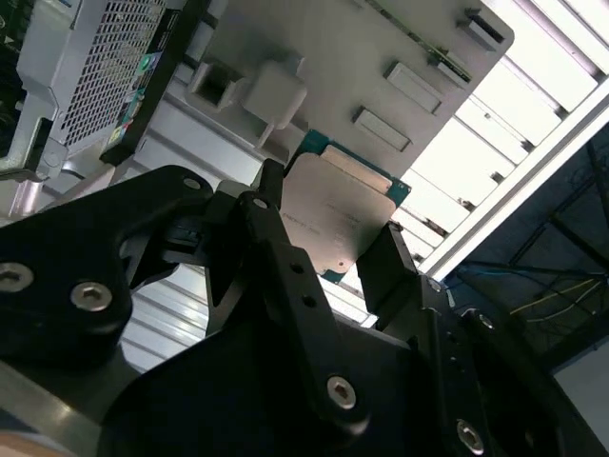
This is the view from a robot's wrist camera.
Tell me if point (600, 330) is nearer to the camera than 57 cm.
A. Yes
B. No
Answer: B. No
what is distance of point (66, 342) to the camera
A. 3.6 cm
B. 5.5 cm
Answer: B. 5.5 cm
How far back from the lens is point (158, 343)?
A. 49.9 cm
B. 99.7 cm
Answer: A. 49.9 cm
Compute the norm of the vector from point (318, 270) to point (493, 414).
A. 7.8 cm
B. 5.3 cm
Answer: A. 7.8 cm
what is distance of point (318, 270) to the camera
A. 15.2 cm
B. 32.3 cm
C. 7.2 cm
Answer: A. 15.2 cm
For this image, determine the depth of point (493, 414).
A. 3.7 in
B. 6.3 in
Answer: A. 3.7 in
